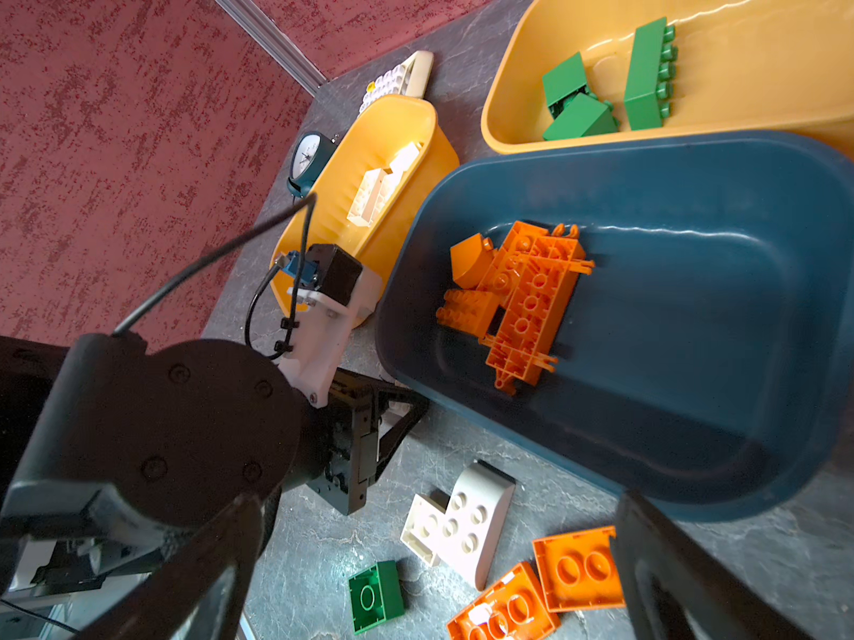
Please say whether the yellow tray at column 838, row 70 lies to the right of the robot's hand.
Yep.
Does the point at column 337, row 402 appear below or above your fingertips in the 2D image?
Above.
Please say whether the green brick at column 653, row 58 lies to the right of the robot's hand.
Yep.
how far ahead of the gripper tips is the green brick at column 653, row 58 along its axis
About 22.9 cm.
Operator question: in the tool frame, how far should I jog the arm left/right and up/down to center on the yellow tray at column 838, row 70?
23.0 cm right and 11.3 cm up.
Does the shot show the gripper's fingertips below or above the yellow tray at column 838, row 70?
Below.
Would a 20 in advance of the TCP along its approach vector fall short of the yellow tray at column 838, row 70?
Nope.
